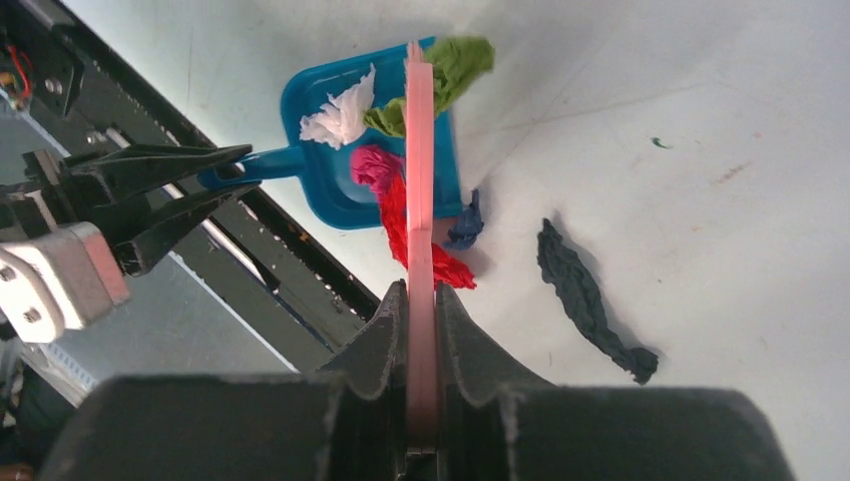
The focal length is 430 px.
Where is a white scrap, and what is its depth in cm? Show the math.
Position in the image: (335, 127)
Endpoints: (332, 96), (361, 136)
Span in pixels = √((361 − 332)² + (136 − 96)²) = 49 px
Real span ≈ 3.4 cm
Depth = focal length × real span / span in pixels = 430 × 3.4 / 49 = 29.8 cm
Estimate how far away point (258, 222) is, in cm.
40.9
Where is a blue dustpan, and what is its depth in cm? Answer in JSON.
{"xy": [344, 202], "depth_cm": 34.6}
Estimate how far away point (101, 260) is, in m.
0.18
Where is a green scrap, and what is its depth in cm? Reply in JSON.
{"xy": [461, 55], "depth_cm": 26.8}
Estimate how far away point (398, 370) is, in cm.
7.9
